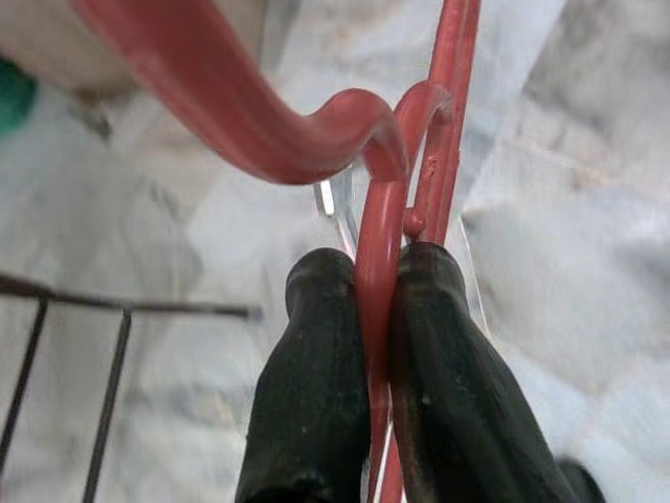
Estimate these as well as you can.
Relative to the camera, the surface at (x=160, y=184) sits at a depth of 38 inches.
Of the two, the surface at (x=350, y=136) and the surface at (x=133, y=182), the one nearest the camera is the surface at (x=350, y=136).
The surface at (x=492, y=189) appears at a camera distance of 27 inches.
Looking through the camera, the surface at (x=587, y=340) is about 23 inches away.
